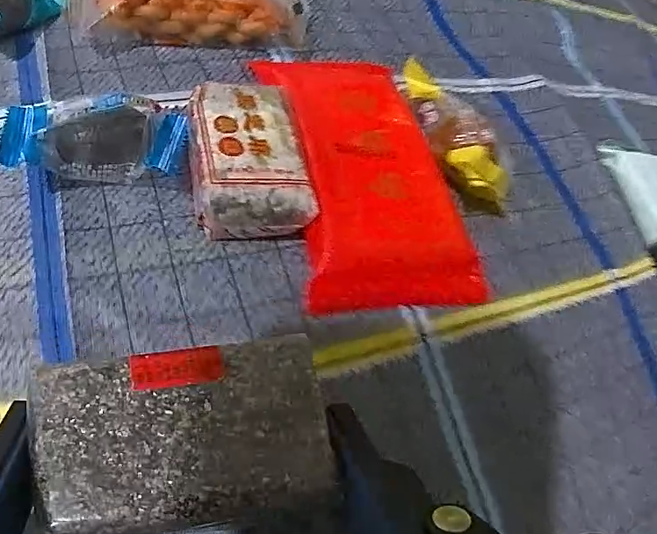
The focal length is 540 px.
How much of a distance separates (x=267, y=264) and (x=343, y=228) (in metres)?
0.025

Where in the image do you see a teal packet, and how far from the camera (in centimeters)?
(3, 3), 16.4 centimeters

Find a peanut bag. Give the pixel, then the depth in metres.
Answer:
(196, 8), 0.194 metres

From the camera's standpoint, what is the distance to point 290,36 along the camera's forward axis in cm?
22.3

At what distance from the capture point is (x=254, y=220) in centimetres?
14.9

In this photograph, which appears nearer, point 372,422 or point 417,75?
point 372,422

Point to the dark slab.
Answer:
(178, 434)

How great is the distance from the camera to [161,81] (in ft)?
0.619

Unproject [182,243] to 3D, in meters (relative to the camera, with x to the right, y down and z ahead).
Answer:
(-0.043, -0.007, 0.154)

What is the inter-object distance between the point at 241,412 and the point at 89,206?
90 mm

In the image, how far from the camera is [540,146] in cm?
23.4

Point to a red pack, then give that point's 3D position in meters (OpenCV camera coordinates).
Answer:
(380, 188), at (0.017, -0.024, 0.169)

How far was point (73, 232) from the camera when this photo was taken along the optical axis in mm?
146

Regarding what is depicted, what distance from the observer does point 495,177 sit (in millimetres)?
185

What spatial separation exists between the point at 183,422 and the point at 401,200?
0.103m

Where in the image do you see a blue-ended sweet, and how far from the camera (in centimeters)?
(99, 140), 14.8 centimeters

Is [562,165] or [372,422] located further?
[562,165]

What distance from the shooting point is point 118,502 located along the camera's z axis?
0.083m

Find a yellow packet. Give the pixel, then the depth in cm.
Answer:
(459, 135), 18.4 cm

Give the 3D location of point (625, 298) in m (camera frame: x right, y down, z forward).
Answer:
(0.126, 0.012, 0.202)

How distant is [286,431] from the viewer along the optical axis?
98 millimetres

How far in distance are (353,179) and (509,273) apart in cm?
6.7

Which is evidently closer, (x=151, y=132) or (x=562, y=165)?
(x=151, y=132)
